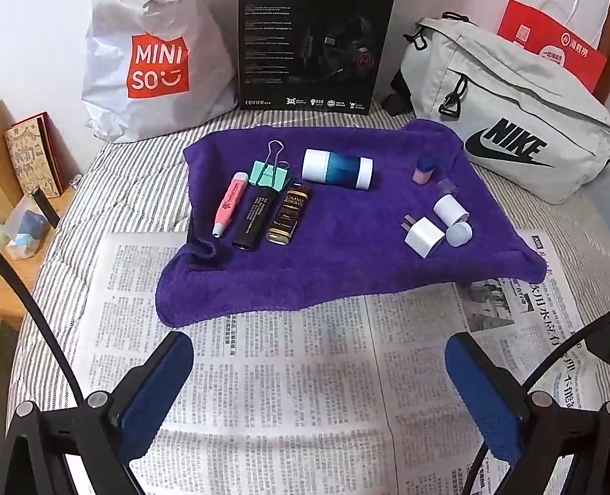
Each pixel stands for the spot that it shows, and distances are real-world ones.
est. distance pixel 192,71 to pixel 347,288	0.317 m
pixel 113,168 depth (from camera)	0.360 m
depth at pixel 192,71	0.317 m
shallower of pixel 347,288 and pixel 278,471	pixel 278,471
